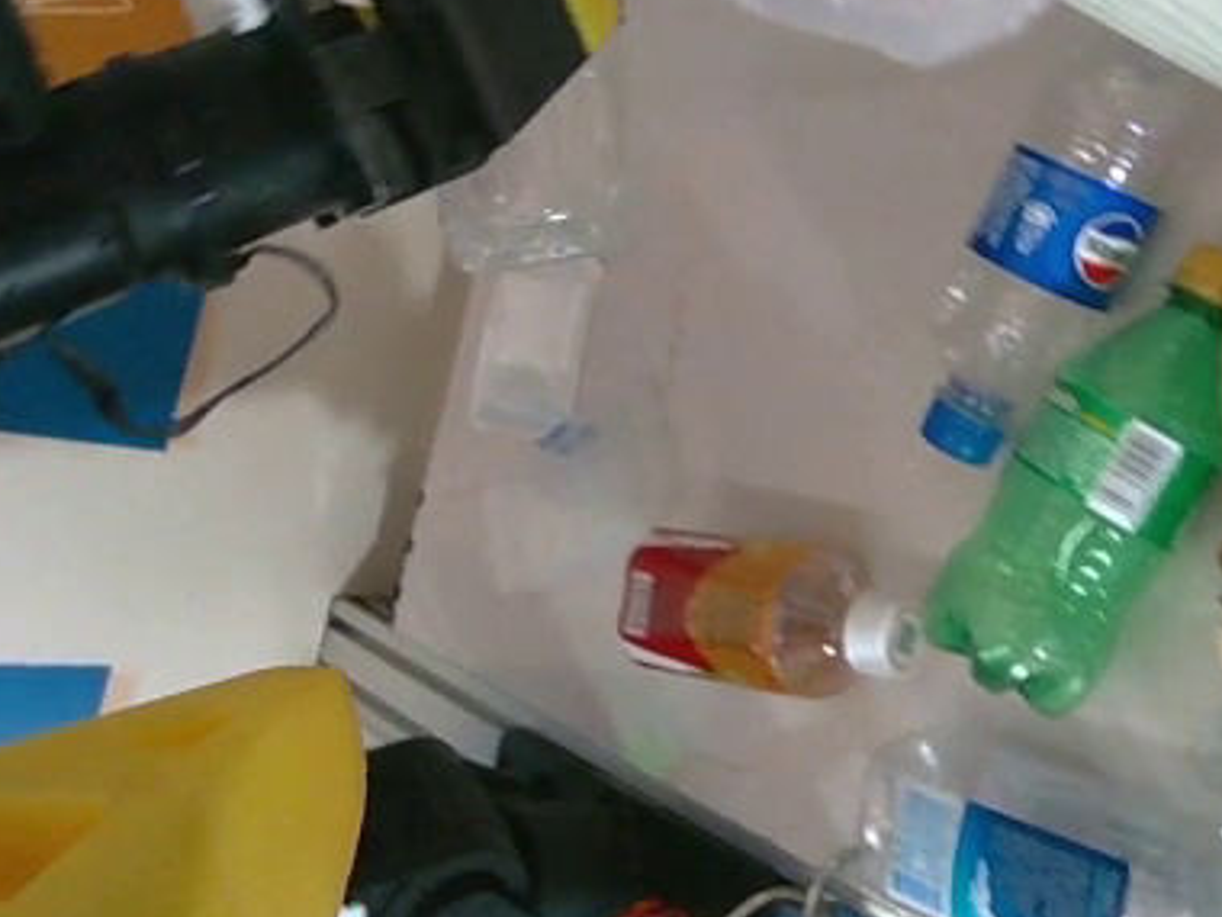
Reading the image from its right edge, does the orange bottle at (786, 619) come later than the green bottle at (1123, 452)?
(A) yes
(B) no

A

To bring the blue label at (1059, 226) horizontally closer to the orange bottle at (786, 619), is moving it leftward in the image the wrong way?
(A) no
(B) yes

A

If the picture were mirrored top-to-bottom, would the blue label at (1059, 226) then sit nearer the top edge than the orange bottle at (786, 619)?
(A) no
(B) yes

A

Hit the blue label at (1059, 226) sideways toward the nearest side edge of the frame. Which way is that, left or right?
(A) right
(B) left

A

